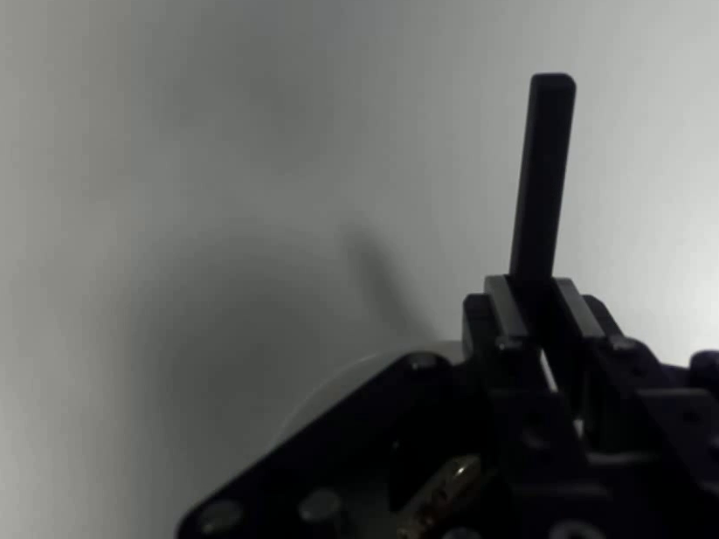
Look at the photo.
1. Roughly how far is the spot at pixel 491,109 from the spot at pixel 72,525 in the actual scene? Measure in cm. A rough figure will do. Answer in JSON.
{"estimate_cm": 26}
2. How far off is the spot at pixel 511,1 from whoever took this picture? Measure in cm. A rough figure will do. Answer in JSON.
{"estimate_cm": 28}
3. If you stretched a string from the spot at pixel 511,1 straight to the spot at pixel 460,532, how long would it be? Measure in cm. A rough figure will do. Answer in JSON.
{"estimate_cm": 26}
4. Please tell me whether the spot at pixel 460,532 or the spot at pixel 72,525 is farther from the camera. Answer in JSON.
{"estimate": "spot at pixel 72,525"}
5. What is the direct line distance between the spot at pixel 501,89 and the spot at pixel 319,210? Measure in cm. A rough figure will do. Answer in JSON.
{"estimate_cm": 10}
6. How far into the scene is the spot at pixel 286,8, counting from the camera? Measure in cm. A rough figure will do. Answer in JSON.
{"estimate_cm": 31}
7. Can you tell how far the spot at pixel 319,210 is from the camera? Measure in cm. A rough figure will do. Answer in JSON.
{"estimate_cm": 29}
